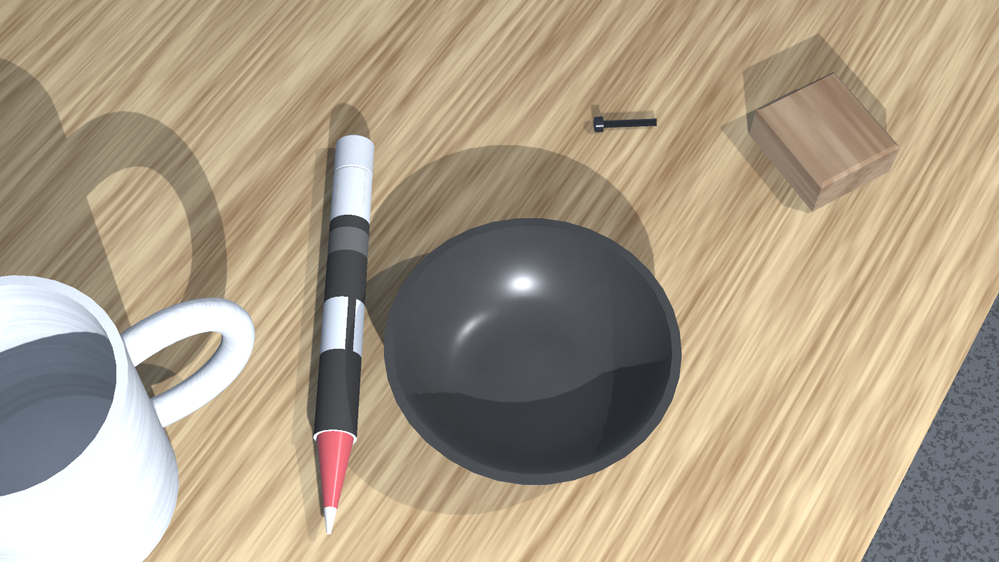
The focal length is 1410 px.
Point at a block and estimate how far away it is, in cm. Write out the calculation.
Position in the image: (823, 140)
Edges: (787, 95), (861, 185)
Size in pixels = √((861 - 787)² + (185 - 95)²) = 117 px
Actual size ≈ 4.1 cm
Depth = focal length · actual size / size in pixels = 1410 · 4.1 / 117 = 49.4 cm
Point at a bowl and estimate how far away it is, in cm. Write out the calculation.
Position in the image: (532, 351)
Edges: (384, 351), (681, 351)
Size in pixels = 681 - 384 = 297 px
Actual size ≈ 9.2 cm
Depth = focal length · actual size / size in pixels = 1410 · 9.2 / 297 = 43.7 cm
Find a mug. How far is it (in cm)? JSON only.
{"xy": [72, 407], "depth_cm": 45.2}
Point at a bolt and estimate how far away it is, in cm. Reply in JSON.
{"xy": [621, 123], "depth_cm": 51.1}
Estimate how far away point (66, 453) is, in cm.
44.4
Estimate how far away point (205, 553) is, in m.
0.43
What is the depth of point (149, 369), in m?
0.46
